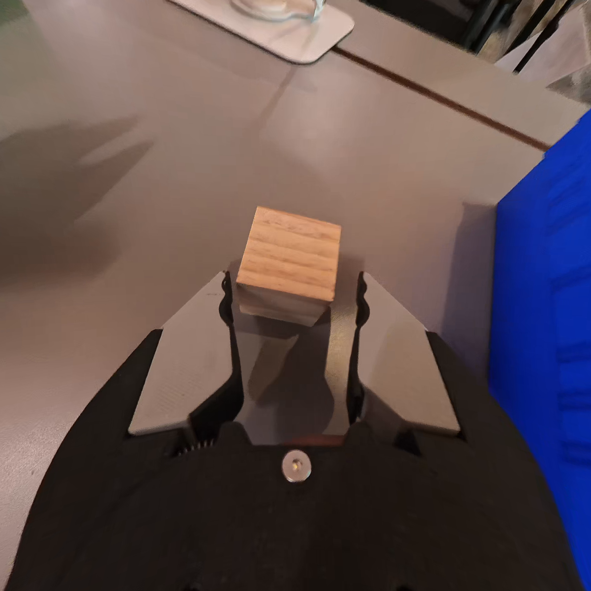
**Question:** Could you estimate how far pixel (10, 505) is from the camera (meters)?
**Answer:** About 0.116 meters.

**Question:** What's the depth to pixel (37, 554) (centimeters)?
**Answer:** Approximately 4.2 centimeters.

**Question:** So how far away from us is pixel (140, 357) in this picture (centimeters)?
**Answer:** 7.8 centimeters.

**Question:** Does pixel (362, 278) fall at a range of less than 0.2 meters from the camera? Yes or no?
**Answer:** yes

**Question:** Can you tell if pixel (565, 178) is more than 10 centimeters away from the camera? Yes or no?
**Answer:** yes

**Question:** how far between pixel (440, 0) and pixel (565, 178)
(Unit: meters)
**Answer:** 1.335 meters

